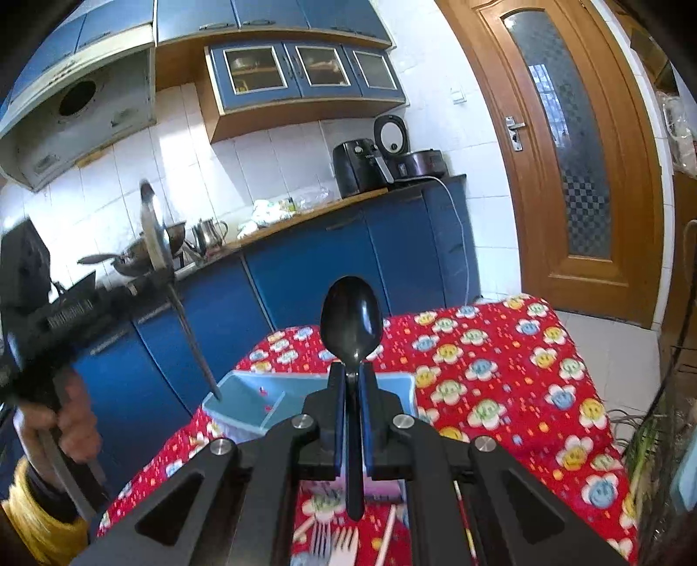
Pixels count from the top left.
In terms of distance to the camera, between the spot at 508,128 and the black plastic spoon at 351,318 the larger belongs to the spot at 508,128.
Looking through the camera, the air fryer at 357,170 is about 113.8 cm away.
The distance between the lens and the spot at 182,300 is 64.3 cm.
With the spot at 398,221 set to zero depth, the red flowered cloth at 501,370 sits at -78.8 cm.
